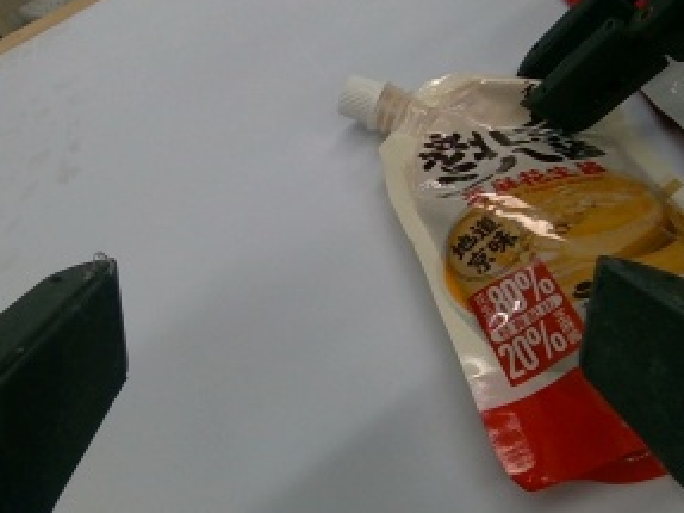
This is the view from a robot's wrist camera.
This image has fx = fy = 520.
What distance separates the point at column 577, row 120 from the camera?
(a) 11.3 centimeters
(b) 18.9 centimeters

(b) 18.9 centimeters

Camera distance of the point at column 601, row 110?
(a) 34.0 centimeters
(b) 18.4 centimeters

(b) 18.4 centimeters

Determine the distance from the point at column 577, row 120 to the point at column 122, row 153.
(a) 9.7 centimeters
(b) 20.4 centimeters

(b) 20.4 centimeters

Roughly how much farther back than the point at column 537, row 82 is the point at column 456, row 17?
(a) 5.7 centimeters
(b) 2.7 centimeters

(a) 5.7 centimeters

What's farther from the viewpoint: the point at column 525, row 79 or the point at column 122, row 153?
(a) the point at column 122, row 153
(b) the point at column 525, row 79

(a) the point at column 122, row 153

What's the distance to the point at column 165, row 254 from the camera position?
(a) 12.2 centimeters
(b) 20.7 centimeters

(b) 20.7 centimeters

